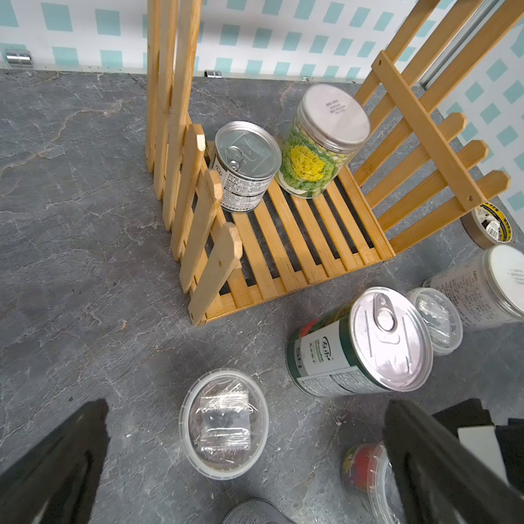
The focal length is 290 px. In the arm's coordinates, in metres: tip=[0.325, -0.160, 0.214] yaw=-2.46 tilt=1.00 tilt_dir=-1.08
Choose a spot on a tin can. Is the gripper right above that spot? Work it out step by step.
Tin can: at (362, 350)
Where the gripper would land: (189, 422)
Gap right in the image ≈ 0.116 m
Gap up in the image ≈ 0.043 m
Image right, in the arm's axes = (cos(yaw), sin(yaw)) = (cos(-2.46), sin(-2.46)) = (-0.777, -0.630)
Image up, in the arm's axes = (-sin(yaw), cos(yaw)) = (0.630, -0.777)
Move = gap right × image right + gap up × image up = 0.116 × (-0.777, -0.630) + 0.043 × (0.630, -0.777) = (-0.063, -0.106) m
Goal = tip + move = (0.325, -0.160) + (-0.063, -0.106) = (0.262, -0.266) m
Distance to move = √((-0.063)² + (-0.106)²) = 0.123 m
Lined up (within 0.02 m)? 0.123 ≥ 0.02, so no
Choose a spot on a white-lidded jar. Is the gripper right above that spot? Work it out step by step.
White-lidded jar: at (496, 288)
Where the gripper would land: (189, 422)
Gap right in the image ≈ 0.325 m
Gap up in the image ≈ 0.121 m
Image right, in the arm's axes = (cos(yaw), sin(yaw)) = (cos(-2.46), sin(-2.46)) = (-0.777, -0.630)
Image up, in the arm's axes = (-sin(yaw), cos(yaw)) = (0.630, -0.777)
Move = gap right × image right + gap up × image up = 0.325 × (-0.777, -0.630) + 0.121 × (0.630, -0.777) = (-0.176, -0.299) m
Goal = tip + move = (0.325, -0.160) + (-0.176, -0.299) = (0.149, -0.459) m
Distance to move = √((-0.176)² + (-0.299)²) = 0.347 m
Lined up (within 0.02 m)? 0.347 ≥ 0.02, so no
